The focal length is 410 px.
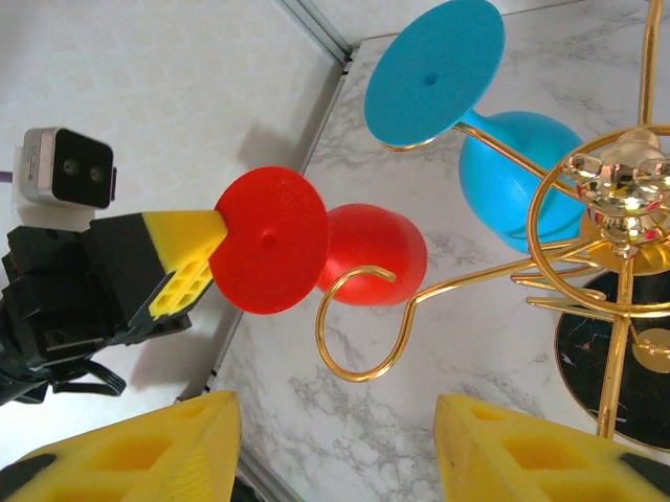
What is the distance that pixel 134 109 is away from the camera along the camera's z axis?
0.591 meters

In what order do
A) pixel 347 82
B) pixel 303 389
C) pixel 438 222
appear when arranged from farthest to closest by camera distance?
pixel 347 82
pixel 303 389
pixel 438 222

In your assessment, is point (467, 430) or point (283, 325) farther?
point (283, 325)

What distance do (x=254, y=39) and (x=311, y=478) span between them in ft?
2.246

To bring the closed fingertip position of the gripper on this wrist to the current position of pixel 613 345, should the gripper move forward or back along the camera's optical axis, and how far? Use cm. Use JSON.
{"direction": "forward", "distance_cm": 3.2}

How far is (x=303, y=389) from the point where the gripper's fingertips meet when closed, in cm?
50.9

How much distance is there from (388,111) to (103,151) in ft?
0.576

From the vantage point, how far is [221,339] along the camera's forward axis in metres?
0.792

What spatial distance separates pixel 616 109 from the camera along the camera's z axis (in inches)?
17.09

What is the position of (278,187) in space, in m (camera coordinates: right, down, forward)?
(-0.028, -0.033, 0.206)

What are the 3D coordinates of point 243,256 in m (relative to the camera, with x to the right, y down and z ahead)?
(-0.047, 0.001, 0.213)

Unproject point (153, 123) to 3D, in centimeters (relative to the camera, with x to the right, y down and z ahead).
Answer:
(-27.2, -19.6, 61.4)

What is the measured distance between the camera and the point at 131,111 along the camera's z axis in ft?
1.933

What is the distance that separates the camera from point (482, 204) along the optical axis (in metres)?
0.261

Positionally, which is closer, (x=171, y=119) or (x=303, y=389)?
(x=303, y=389)

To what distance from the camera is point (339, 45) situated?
792mm

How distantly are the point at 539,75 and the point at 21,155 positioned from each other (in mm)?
535

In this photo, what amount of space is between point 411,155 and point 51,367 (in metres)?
0.497

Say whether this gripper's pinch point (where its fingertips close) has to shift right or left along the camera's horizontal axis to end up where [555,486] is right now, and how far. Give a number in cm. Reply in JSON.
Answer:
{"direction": "right", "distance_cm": 3.1}

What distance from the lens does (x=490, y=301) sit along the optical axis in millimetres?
452

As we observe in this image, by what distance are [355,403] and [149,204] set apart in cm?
42.8

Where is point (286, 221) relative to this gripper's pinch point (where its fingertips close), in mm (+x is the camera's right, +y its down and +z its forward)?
(-24, -52, 110)

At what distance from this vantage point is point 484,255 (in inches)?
18.63

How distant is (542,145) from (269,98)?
0.607 meters

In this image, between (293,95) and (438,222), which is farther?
(293,95)

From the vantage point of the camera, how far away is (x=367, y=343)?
0.534 metres

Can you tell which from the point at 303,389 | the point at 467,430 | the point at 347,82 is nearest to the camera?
the point at 467,430
